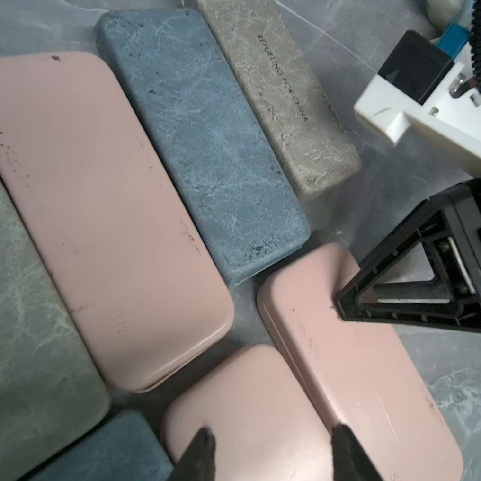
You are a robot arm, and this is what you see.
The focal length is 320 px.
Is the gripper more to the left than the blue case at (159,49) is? No.
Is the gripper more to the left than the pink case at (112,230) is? No.
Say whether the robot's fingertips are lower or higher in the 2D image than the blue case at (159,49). In the 2D image, the robot's fingertips appear lower than the blue case at (159,49).
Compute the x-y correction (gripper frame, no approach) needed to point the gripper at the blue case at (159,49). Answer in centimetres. It's 7 centimetres left and 11 centimetres up.
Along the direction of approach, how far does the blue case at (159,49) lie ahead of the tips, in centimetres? 16 centimetres.
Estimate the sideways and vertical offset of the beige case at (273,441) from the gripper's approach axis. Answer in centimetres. Left by 1 centimetre; down by 6 centimetres.
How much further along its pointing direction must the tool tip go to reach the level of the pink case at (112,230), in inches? 3 inches.
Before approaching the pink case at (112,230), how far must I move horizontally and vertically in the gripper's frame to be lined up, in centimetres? Go 8 centimetres left and 3 centimetres up.
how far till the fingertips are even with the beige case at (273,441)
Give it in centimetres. 4 centimetres.
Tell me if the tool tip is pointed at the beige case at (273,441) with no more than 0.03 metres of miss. No.
